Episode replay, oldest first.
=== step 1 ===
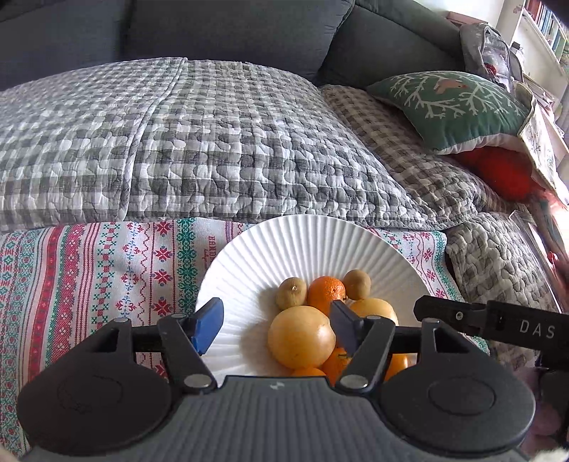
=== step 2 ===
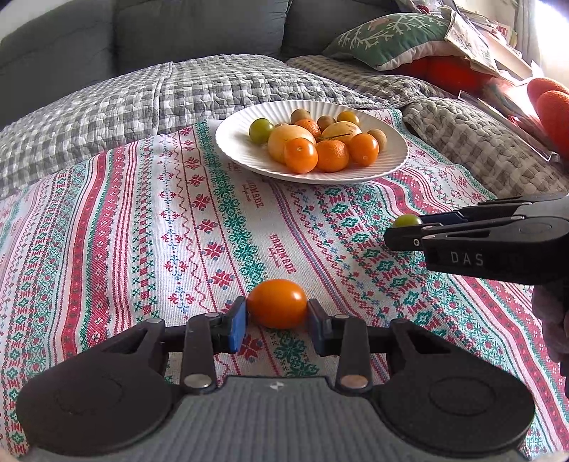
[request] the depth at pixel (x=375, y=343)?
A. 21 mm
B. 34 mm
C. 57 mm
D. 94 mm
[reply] D. 94 mm
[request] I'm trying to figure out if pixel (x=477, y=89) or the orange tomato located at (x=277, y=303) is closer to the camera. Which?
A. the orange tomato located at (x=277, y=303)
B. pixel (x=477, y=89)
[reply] A. the orange tomato located at (x=277, y=303)
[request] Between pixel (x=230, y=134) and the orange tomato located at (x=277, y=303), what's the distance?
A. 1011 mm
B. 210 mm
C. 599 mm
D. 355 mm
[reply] B. 210 mm
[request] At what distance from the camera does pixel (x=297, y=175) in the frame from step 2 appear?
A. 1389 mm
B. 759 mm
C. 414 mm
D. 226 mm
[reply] D. 226 mm
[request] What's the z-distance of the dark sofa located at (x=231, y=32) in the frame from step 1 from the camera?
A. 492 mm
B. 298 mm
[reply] A. 492 mm
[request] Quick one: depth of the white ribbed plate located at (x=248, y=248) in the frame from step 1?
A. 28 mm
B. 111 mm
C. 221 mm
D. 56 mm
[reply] C. 221 mm
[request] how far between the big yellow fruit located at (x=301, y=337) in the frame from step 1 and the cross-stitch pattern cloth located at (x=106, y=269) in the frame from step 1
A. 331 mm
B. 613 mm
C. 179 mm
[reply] C. 179 mm
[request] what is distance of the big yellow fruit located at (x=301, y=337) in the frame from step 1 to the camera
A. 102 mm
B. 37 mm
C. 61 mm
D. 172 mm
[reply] D. 172 mm
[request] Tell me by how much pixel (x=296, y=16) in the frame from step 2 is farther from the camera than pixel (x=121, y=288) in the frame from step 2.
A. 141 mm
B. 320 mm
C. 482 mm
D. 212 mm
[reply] C. 482 mm
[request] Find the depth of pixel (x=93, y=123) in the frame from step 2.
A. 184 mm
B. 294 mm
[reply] B. 294 mm
